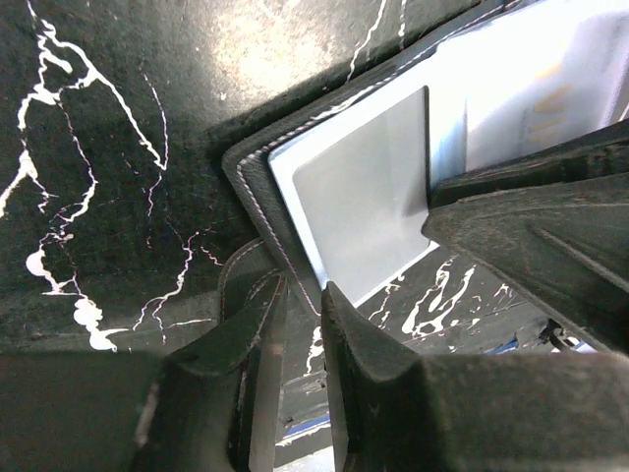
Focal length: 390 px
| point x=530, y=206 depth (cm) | 12.1 |
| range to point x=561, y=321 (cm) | 13.3 |
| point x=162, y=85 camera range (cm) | 9.6 |
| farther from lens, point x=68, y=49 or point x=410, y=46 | point x=410, y=46 |
